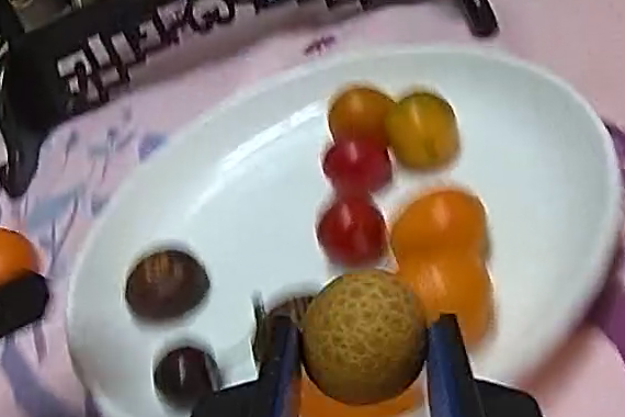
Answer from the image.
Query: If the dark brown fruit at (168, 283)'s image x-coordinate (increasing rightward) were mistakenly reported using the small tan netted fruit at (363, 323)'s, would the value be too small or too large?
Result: too large
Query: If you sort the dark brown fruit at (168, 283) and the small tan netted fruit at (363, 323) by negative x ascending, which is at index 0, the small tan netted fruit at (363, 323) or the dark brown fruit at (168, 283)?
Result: the small tan netted fruit
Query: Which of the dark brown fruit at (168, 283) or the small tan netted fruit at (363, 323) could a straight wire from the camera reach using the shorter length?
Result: the small tan netted fruit
